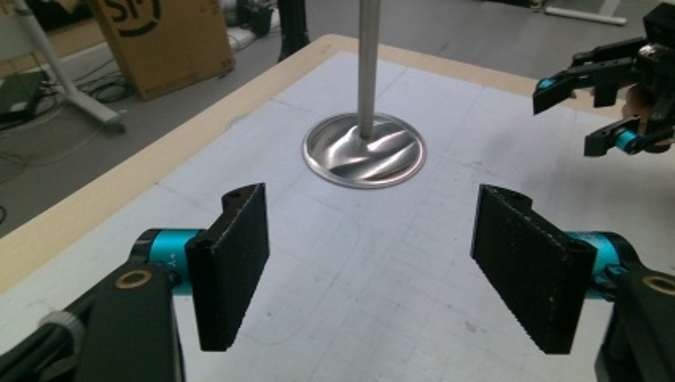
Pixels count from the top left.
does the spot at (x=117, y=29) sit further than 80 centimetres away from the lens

yes

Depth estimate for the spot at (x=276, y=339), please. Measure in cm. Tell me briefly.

25.7 centimetres or so.

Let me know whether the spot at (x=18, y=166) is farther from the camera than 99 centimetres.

yes

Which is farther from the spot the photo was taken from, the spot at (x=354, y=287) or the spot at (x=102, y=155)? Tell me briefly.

The spot at (x=102, y=155) lies farther out.

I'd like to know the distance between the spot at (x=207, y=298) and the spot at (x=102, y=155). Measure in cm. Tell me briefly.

approx 161.3 centimetres

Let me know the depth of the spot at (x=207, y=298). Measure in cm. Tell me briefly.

It's 7.2 centimetres away.

